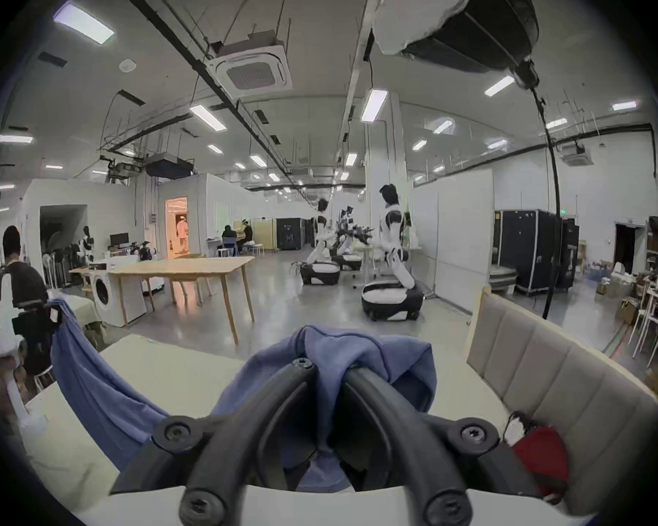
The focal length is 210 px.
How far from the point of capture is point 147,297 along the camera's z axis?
260.0 centimetres

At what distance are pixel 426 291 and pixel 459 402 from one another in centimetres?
262.5

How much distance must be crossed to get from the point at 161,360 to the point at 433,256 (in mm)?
3305

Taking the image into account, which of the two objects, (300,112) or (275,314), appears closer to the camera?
(275,314)

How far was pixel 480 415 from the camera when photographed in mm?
447

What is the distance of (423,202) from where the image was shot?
307.1 cm

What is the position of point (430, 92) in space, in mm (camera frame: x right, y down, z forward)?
(2870, -4811, 4071)

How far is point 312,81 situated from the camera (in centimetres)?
405.1

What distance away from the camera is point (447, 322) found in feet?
6.813

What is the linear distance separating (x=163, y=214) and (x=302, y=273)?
20.629 feet

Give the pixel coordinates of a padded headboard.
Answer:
[545, 366]

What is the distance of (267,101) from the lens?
4865mm

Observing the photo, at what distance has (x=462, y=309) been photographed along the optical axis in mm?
2284

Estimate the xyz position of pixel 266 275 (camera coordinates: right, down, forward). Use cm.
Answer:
(-139.9, 27.7, 449.0)

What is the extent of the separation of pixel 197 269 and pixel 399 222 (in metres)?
1.991

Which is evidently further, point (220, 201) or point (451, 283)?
point (220, 201)

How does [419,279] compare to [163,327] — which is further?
[419,279]

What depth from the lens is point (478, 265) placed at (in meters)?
2.007
